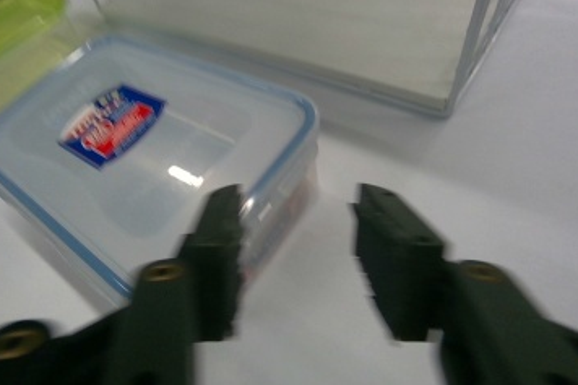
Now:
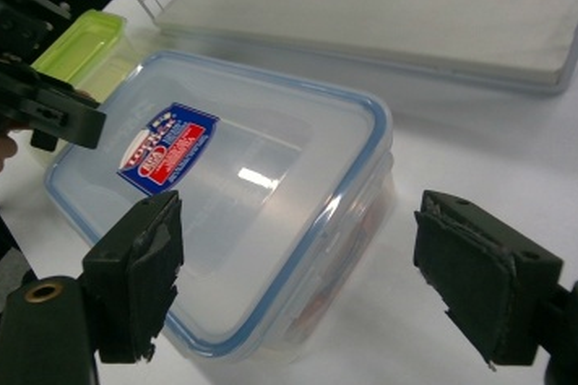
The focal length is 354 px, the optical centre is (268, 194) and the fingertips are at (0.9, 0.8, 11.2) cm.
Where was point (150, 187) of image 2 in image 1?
[95, 159]
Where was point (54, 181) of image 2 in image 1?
out of view
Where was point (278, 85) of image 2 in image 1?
[223, 79]
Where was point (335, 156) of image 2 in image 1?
[270, 142]
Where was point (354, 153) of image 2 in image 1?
[286, 141]
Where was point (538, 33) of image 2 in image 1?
[434, 69]
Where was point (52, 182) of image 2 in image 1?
out of view
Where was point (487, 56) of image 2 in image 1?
[397, 81]
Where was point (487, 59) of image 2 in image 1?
[397, 84]
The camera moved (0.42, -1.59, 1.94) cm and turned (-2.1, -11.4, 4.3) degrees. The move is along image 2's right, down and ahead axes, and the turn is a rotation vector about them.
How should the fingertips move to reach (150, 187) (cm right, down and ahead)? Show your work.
Match in image 1: (95, 159)
Lens distortion: small
Corrected for the turn = (95, 159) rotated by (2.1, 11.4, -4.3) degrees = (173, 158)
Parallax in y = 158 − 187 = -29 px
Pixels from centre = 158 − 194 = -36 px
Depth = (focal length × move down − pixels from centre × move ahead) / parallax = (354 × (-1.59) − (-36) × 1.94) / (-29) = (-562.86 − (-69.84)) / (-29) = -493.02 / (-29) = 17.0 cm
Right of the camera = (x − centre x) × depth / focal length = (150 − 268) × 17.0 / 354 = -5.7 cm
Down from the camera = (y − centre y) × depth / focal length = (187 − 194) × 17.0 / 354 = -0.3 cm
Offset = (right, down, depth) − fingertips = (-5.7, -0.3, 17.0) − (0.9, 0.8, 11.2) = (-6.6, -1.1, 5.8) cm
Between the fingers? no
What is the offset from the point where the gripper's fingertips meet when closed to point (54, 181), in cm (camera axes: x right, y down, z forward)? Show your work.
Match in image 1: out of view, so can't triangulate
Depth ≈ 21.9 cm
Right of the camera ≈ -13.4 cm
Down from the camera ≈ -0.8 cm
Offset = (right, down, depth) − fingertips = (-13.4, -0.8, 21.9) − (0.9, 0.8, 11.2) = (-14.3, -1.6, 10.7) cm
Between the fingers? no
